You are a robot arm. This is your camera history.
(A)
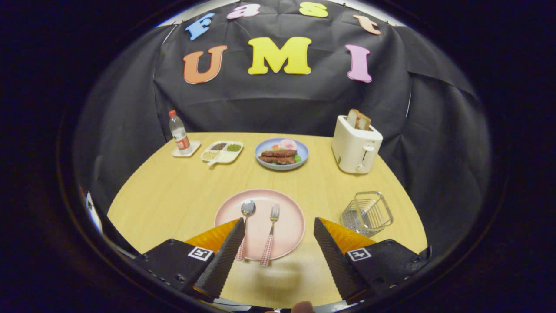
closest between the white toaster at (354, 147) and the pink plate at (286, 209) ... The pink plate
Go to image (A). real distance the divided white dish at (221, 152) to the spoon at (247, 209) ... 317 millimetres
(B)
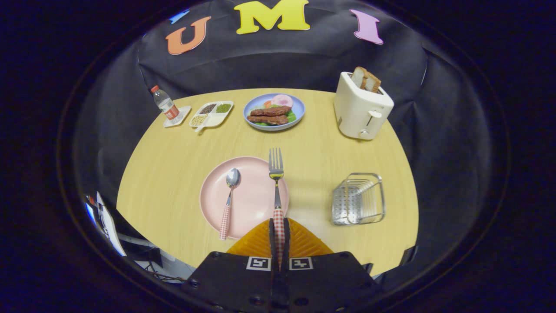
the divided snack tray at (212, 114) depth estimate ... 446 millimetres
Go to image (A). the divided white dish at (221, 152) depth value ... 524 millimetres
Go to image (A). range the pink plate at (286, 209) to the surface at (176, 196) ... 342 millimetres
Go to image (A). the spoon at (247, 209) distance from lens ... 308 millimetres
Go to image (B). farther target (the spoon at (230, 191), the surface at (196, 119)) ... The surface at (196, 119)
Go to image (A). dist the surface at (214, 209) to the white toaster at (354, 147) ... 450 millimetres
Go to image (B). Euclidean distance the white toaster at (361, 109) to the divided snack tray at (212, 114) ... 484 millimetres
